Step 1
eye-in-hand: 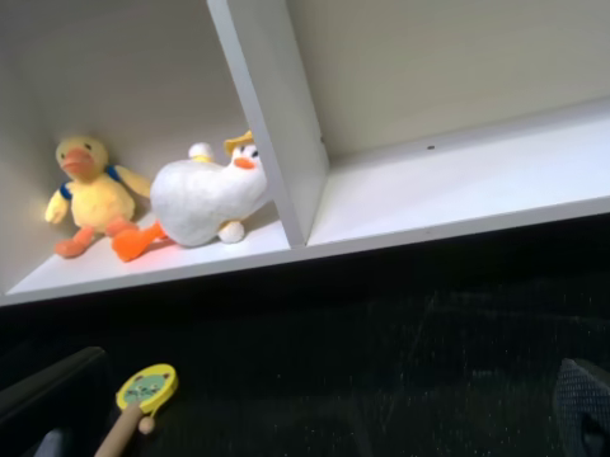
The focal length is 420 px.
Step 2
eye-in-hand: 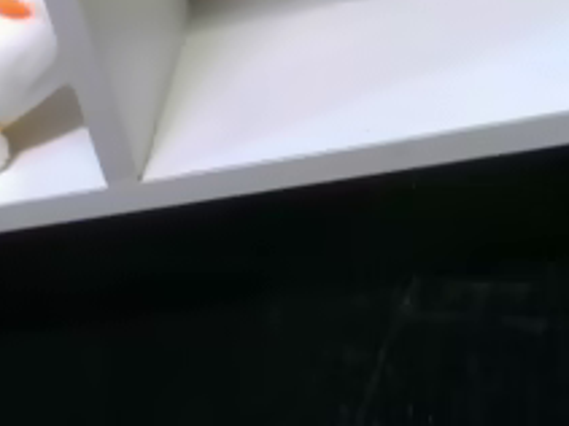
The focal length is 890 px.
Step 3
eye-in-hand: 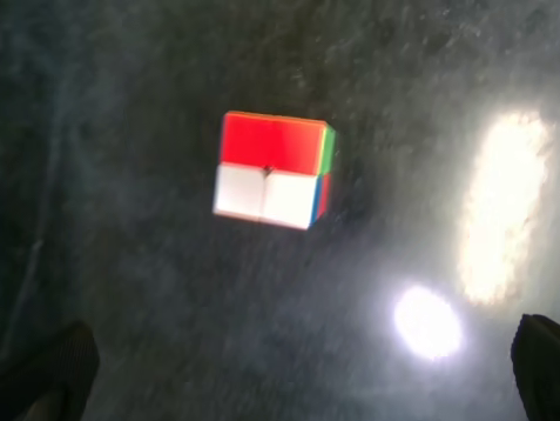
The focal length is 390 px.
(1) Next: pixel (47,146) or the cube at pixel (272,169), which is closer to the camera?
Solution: The cube at pixel (272,169)
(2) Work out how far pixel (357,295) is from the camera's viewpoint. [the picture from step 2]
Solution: About 0.379 metres
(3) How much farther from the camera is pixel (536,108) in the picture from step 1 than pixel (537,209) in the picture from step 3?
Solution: 0.224 metres
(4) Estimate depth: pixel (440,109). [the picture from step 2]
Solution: About 0.317 metres
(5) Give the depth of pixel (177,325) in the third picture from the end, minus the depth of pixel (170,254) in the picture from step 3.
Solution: 0.168 metres
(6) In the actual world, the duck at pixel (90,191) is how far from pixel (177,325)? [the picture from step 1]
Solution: About 0.174 metres
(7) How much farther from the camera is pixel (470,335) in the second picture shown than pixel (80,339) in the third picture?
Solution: 0.267 metres
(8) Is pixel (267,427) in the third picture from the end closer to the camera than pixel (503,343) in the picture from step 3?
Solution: No
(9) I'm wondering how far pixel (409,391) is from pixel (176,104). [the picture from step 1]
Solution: About 0.364 metres
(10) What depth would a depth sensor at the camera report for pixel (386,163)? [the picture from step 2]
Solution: About 0.308 metres
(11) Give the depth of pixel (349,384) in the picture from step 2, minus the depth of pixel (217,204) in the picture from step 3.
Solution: 0.135 metres
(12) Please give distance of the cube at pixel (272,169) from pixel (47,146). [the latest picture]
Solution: About 0.186 metres
